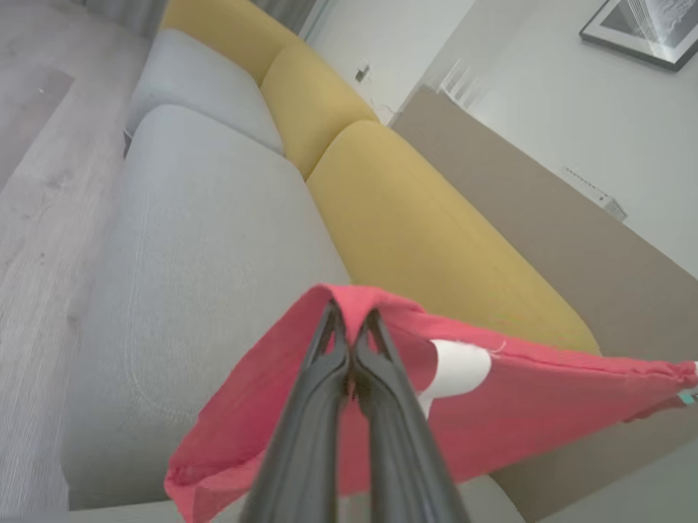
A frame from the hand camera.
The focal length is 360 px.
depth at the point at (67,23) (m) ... 2.10
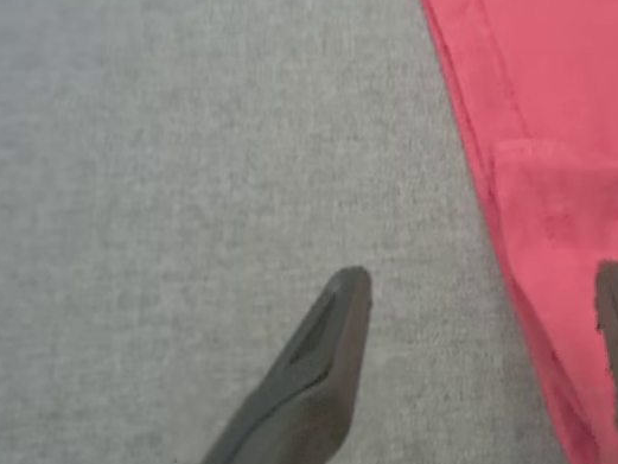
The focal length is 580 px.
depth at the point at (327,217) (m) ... 0.15
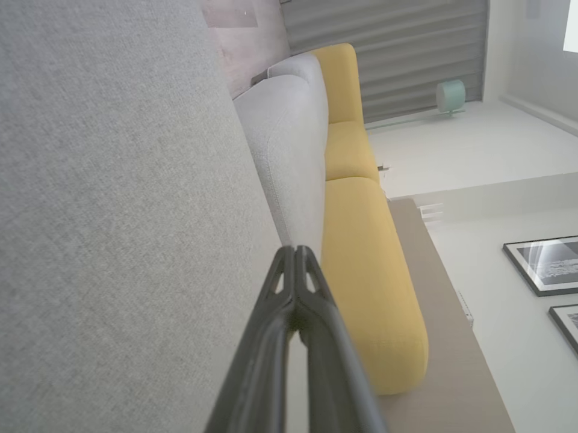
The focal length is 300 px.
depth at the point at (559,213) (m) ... 1.94
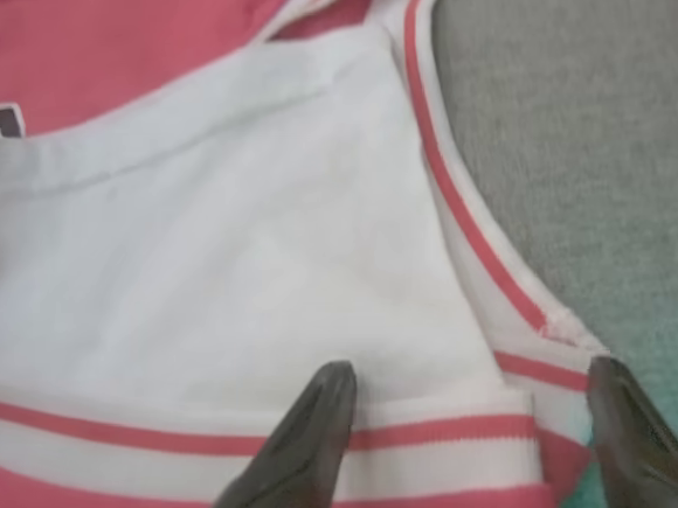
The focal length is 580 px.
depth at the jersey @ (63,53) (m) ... 0.23
